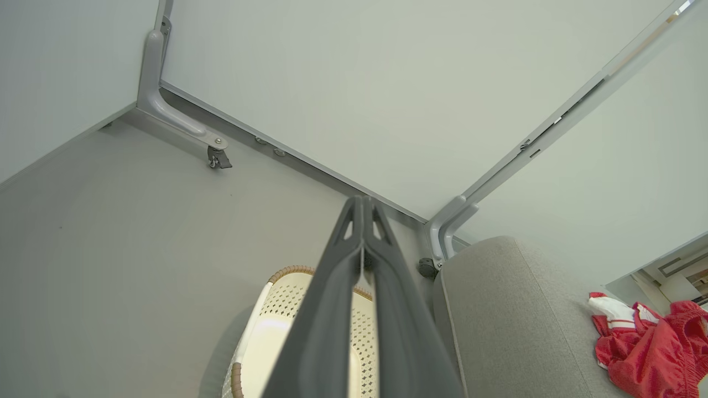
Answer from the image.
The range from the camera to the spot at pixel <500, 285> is 0.58 m.
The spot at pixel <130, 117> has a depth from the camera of 0.65 m.
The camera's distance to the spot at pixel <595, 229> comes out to 1.01 m.
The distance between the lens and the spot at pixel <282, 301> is 0.51 m.
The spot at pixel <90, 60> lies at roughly 0.40 m from the camera.
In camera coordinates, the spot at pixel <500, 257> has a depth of 0.63 m.
